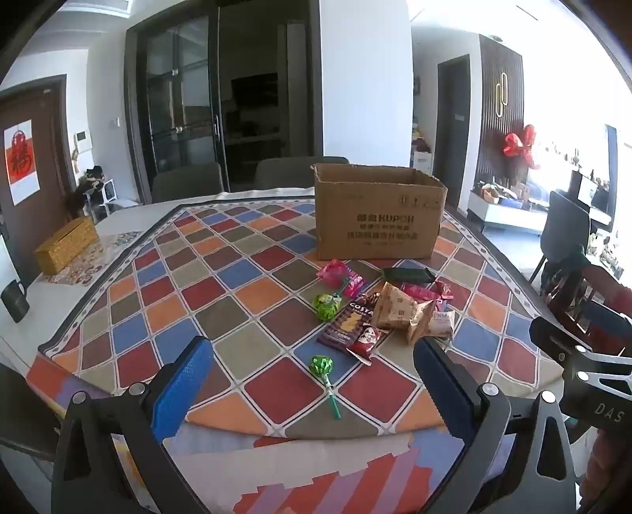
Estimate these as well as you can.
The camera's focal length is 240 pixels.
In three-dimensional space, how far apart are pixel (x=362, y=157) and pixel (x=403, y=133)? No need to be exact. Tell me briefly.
That's roughly 0.3 metres.

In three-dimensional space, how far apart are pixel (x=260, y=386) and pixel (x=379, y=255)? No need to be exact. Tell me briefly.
That's roughly 0.3 metres.

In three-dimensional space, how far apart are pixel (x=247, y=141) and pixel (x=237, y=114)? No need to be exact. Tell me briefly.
That's roughly 0.4 metres.

